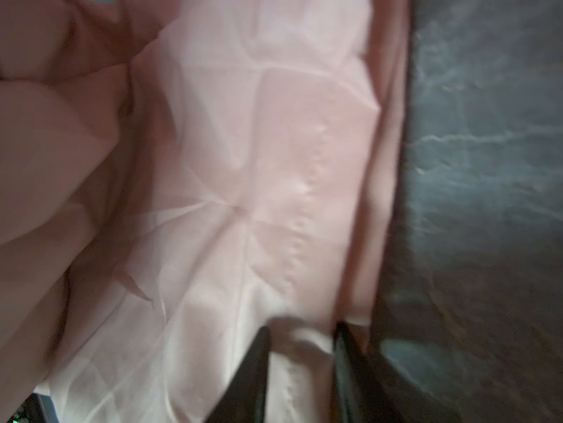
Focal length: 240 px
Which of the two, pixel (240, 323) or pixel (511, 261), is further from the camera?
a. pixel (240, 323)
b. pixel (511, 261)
a.
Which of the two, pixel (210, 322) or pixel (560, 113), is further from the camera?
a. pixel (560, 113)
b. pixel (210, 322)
b.
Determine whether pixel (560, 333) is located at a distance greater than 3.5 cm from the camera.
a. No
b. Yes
b.
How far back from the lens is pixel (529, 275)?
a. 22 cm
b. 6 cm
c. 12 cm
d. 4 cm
b.
